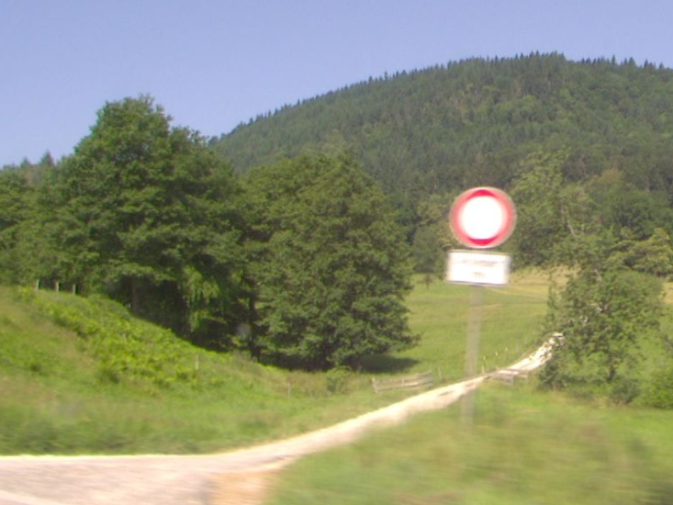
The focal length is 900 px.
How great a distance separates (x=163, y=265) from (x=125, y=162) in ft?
26.3

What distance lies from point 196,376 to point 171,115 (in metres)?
35.1

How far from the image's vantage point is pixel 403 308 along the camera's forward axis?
74436 mm

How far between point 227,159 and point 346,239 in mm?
12395

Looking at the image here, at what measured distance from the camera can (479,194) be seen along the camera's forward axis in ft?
29.7

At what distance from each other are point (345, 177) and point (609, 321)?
32594 millimetres

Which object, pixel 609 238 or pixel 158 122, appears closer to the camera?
pixel 609 238

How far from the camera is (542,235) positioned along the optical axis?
49.8 m

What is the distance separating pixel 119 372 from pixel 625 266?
27.6 meters

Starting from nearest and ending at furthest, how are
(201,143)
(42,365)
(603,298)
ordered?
1. (42,365)
2. (603,298)
3. (201,143)

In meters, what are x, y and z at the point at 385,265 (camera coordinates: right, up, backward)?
(4.03, -1.01, -72.38)

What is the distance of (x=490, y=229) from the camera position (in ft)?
29.4

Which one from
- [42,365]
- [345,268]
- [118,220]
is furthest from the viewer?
[345,268]

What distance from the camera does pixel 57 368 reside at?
1276 inches

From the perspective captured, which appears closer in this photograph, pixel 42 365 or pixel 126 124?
pixel 42 365

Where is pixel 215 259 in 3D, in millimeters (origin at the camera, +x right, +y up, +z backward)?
(-9281, -566, -75666)

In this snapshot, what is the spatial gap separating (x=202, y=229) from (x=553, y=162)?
105ft

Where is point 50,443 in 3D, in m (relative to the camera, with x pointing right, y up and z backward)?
(-3.49, -2.31, -12.23)

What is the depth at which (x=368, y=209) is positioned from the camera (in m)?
73.4

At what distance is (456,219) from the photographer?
9130 millimetres

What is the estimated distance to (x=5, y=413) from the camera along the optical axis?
1221 cm

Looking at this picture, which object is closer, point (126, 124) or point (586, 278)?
point (586, 278)

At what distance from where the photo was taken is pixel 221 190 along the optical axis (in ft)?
273
